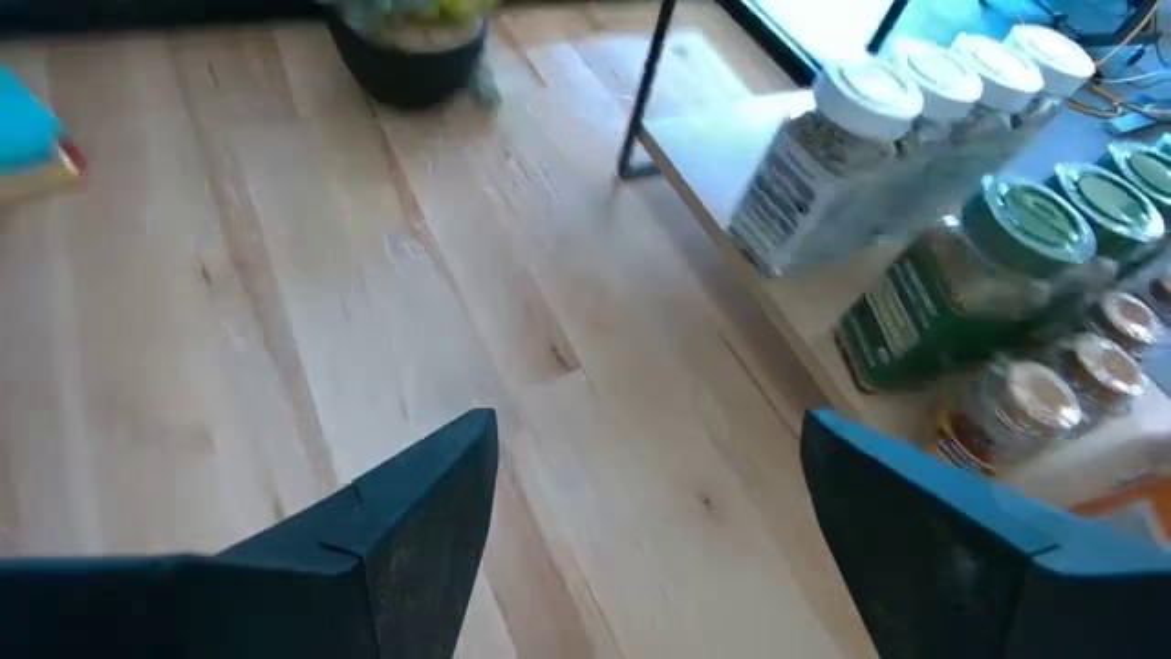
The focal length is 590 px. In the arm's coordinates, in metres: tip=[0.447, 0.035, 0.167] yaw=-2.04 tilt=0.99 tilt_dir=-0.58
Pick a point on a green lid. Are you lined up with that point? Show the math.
Green lid: pixel (1027, 227)
Going straight down, the gripper lands at: (548, 611)
Offset right in the picture: about 0.155 m
Offset up in the picture: about 0.109 m
Picture right, in the arm's axes = (cos(yaw), sin(yaw)) = (cos(-2.04), sin(-2.04)) = (-0.452, -0.892)
Picture up, in the arm's axes = (-sin(yaw), cos(yaw)) = (0.892, -0.452)
Move = offset right * picture right + offset up * picture up = 0.155 * (-0.452, -0.892) + 0.109 * (0.892, -0.452) = (0.027, -0.188) m
Goal = tip + move = (0.447, 0.035) + (0.027, -0.188) = (0.474, -0.153) m
Distance to move = sqrt(0.027^2 + (-0.188)^2) = 0.190 m
Lined up (within 0.02 m)? 0.190 >= 0.02, so no
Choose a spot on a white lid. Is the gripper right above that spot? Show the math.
White lid: pixel (868, 97)
Going straight down, the gripper lands at: (548, 611)
Offset right in the picture: about 0.106 m
Offset up in the picture: about 0.173 m
Picture right, in the arm's axes = (cos(yaw), sin(yaw)) = (cos(-2.04), sin(-2.04)) = (-0.452, -0.892)
Picture up, in the arm's axes = (-sin(yaw), cos(yaw)) = (0.892, -0.452)
Move = offset right * picture right + offset up * picture up = 0.106 * (-0.452, -0.892) + 0.173 * (0.892, -0.452) = (0.106, -0.173) m
Goal = tip + move = (0.447, 0.035) + (0.106, -0.173) = (0.553, -0.138) m
Distance to move = sqrt(0.106^2 + (-0.173)^2) = 0.203 m
Lined up (within 0.02 m)? 0.203 >= 0.02, so no
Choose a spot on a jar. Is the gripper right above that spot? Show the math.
Jar: pixel (957, 295)
Going straight down, the gripper lands at: (548, 611)
Offset right in the picture: about 0.145 m
Offset up in the picture: about 0.101 m
Picture right, in the arm's axes = (cos(yaw), sin(yaw)) = (cos(-2.04), sin(-2.04)) = (-0.452, -0.892)
Picture up, in the arm's axes = (-sin(yaw), cos(yaw)) = (0.892, -0.452)
Move = offset right * picture right + offset up * picture up = 0.145 * (-0.452, -0.892) + 0.101 * (0.892, -0.452) = (0.025, -0.175) m
Goal = tip + move = (0.447, 0.035) + (0.025, -0.175) = (0.472, -0.140) m
Distance to move = sqrt(0.025^2 + (-0.175)^2) = 0.177 m
Lined up (within 0.02 m)? 0.177 >= 0.02, so no
